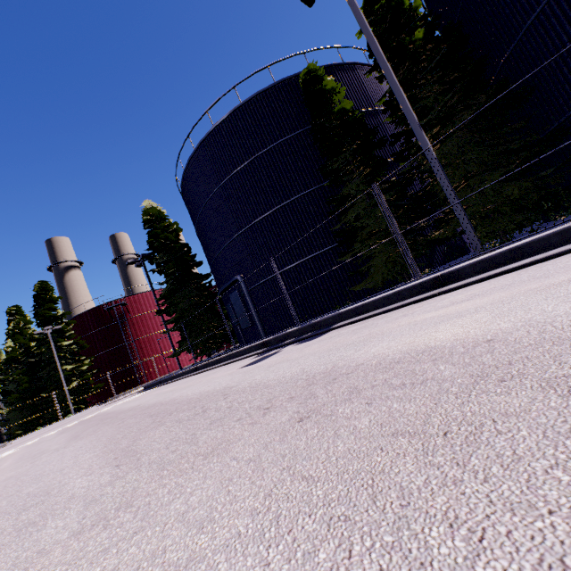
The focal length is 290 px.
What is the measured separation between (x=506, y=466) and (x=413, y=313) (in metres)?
3.10

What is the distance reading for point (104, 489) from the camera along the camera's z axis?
175 centimetres

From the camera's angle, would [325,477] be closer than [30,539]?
Yes

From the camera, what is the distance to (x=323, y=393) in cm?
185

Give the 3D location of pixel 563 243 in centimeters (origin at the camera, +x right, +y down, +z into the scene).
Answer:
(339, -52, 348)

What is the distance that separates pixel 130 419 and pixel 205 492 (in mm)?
4681

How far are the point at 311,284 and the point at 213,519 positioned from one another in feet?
44.5

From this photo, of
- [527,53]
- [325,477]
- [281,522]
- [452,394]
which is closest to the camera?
[281,522]

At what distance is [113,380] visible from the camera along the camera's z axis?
3750 cm

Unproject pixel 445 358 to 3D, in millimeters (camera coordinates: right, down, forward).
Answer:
(873, 396, 1556)

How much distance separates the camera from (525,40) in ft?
30.4

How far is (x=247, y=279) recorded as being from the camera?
1650 centimetres

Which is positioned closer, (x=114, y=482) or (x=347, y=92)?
(x=114, y=482)

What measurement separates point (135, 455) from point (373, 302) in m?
4.39

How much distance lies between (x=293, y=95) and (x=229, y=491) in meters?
17.6

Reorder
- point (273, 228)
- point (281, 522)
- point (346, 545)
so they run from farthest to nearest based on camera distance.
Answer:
point (273, 228)
point (281, 522)
point (346, 545)

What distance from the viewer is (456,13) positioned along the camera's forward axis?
11.7 metres

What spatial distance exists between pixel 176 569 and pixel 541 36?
1423 centimetres

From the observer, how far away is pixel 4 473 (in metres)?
4.87

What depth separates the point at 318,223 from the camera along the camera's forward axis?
14.3 metres

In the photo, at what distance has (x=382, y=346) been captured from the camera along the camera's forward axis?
2.47 m

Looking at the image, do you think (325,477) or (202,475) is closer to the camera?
(325,477)

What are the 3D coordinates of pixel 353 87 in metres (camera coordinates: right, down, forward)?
(3.71, -10.73, 15.51)
